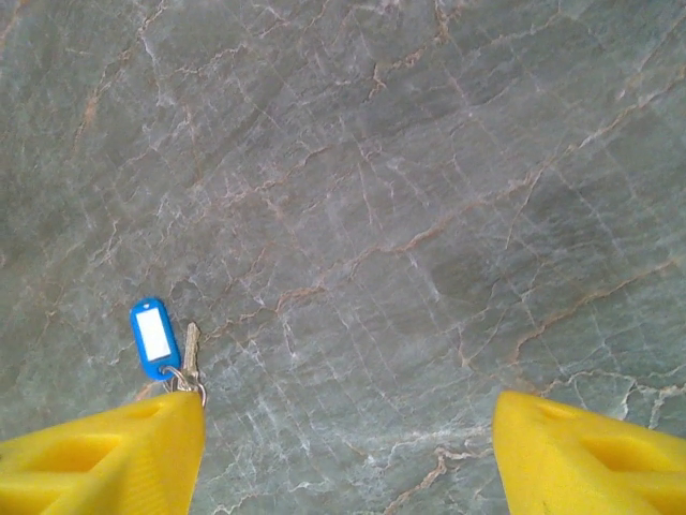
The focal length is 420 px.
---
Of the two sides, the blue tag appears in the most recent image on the left.
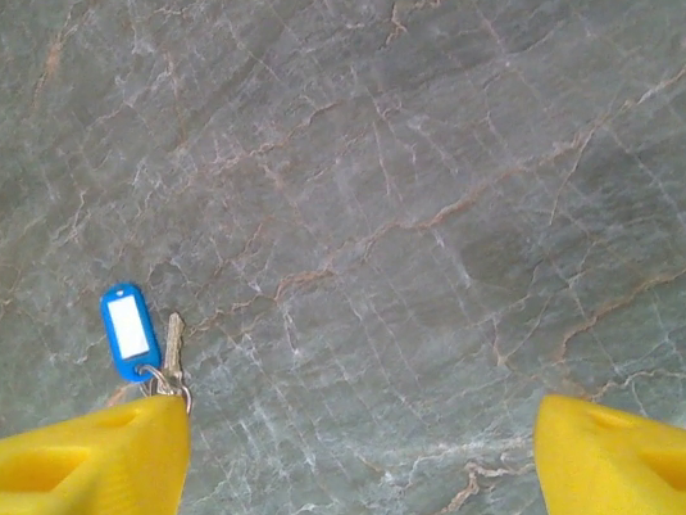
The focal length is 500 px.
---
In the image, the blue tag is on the left.
